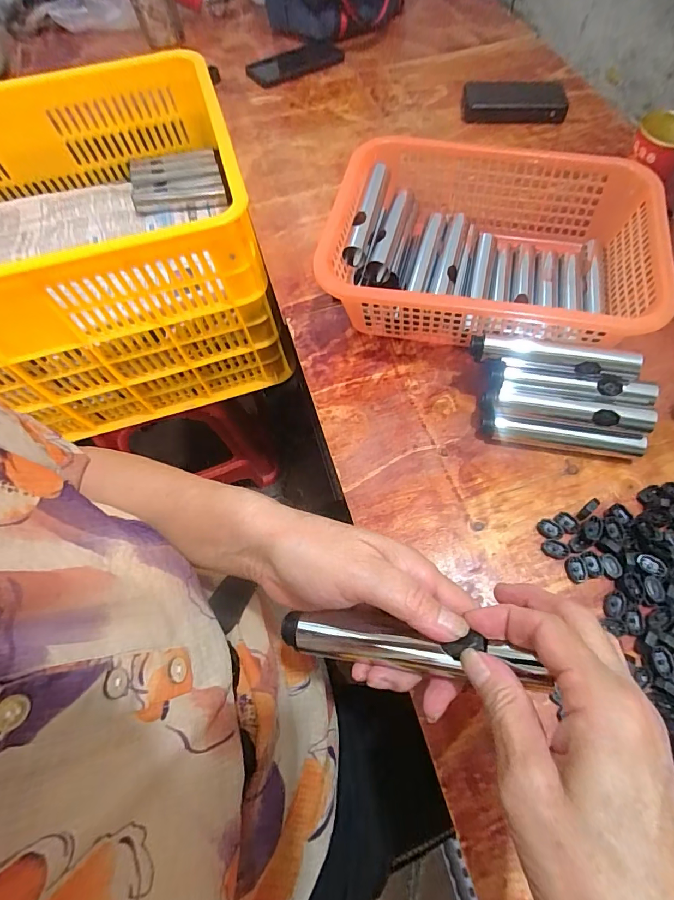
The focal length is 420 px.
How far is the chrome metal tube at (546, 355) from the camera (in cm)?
39.2
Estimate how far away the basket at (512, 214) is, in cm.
47.1
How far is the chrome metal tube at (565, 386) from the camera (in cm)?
39.5
